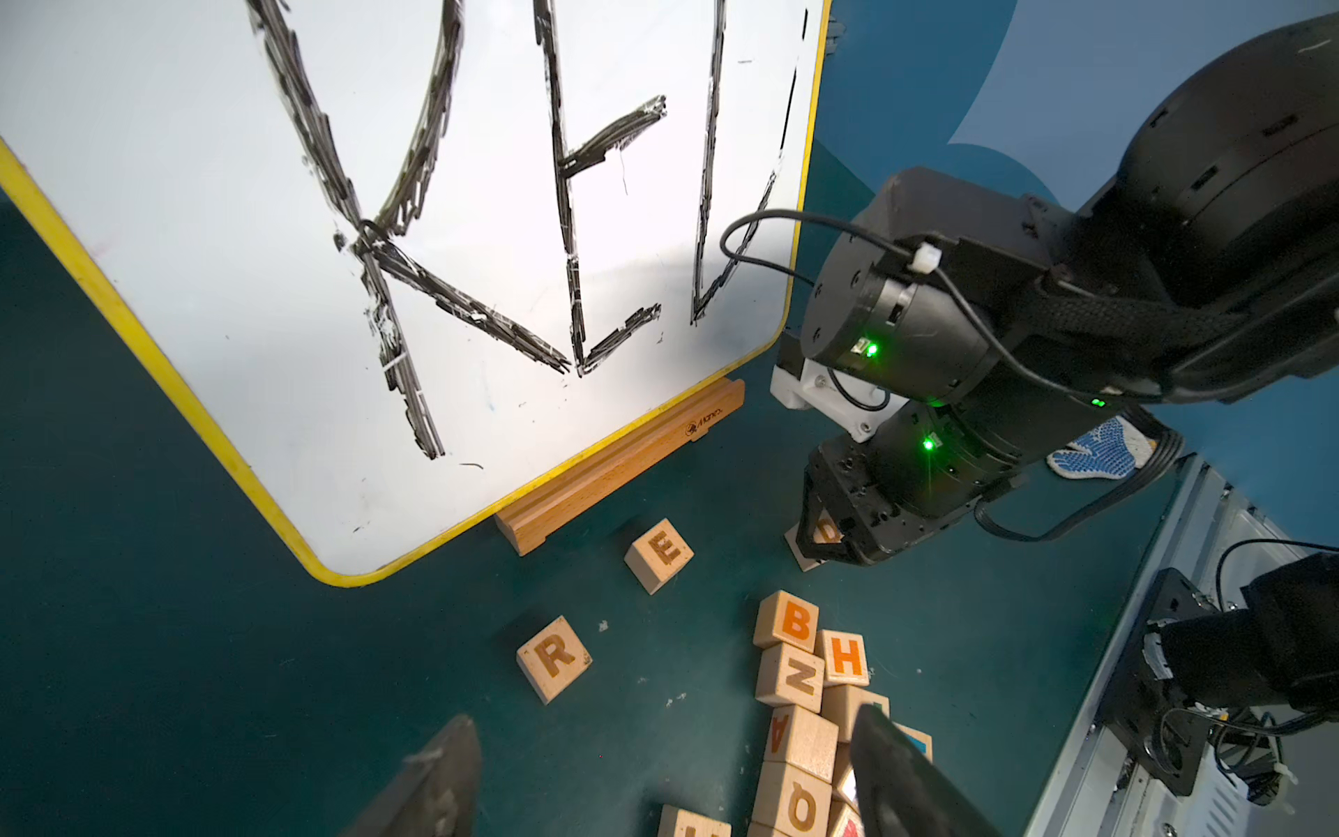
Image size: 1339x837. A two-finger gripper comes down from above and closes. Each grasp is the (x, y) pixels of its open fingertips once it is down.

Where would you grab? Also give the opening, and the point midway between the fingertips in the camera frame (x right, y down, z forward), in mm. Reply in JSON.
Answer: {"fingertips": [[612, 589], [685, 522]], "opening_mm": 67, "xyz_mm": [-7, 69, 309]}

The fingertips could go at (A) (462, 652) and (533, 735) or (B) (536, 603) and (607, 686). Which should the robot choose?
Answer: B

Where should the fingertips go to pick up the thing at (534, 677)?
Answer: [[511, 699], [588, 630]]

